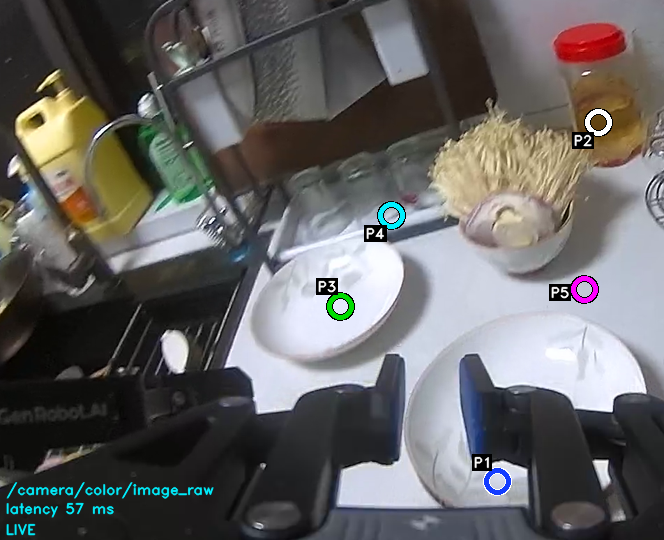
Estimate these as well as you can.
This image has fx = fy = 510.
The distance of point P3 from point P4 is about sixteen centimetres.
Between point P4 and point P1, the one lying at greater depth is point P4.
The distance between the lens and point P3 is fifty-eight centimetres.
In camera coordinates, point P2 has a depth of fifty-five centimetres.
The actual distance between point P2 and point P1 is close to forty-five centimetres.
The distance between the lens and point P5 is forty-five centimetres.
